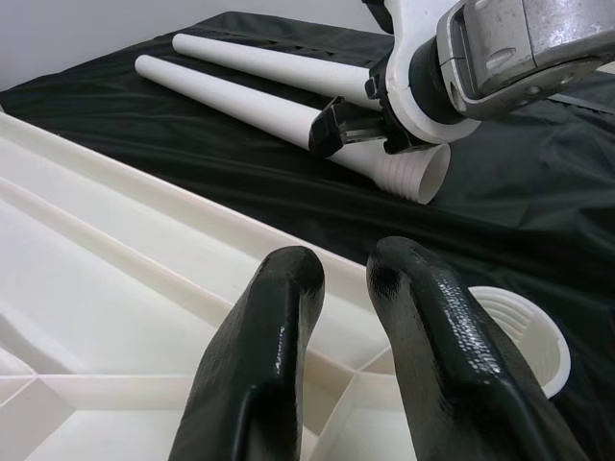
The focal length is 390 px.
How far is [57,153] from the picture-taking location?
311 mm

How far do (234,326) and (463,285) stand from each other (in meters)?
0.042

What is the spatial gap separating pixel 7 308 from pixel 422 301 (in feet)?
0.723

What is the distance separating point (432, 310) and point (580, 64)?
0.474ft

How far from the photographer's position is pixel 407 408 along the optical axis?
0.077 m

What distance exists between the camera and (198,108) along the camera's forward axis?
1.560 feet

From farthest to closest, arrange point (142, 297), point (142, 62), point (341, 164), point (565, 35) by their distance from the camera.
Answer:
point (142, 62) > point (341, 164) > point (142, 297) > point (565, 35)

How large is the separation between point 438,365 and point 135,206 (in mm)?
242

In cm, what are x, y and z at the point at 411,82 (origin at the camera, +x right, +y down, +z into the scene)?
(5.4, -7.9, 20.9)

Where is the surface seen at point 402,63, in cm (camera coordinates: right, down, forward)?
(4.9, -8.9, 20.9)

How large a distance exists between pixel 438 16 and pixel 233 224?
0.526 feet

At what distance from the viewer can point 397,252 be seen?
0.279 ft

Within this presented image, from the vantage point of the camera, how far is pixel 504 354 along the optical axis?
0.059 metres

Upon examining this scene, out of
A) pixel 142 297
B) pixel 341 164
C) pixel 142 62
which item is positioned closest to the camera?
pixel 142 297

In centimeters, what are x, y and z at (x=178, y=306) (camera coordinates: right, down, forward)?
(-6.6, 3.9, 19.6)

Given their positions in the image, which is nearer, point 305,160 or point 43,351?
point 43,351

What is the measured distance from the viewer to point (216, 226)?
232 mm

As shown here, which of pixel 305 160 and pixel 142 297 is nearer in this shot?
pixel 142 297

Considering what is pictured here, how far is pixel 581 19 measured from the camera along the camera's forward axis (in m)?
0.144

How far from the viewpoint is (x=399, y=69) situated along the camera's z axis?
0.210 m

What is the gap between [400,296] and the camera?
0.077 m

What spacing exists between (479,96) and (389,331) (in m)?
0.130

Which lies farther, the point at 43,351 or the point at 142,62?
the point at 142,62
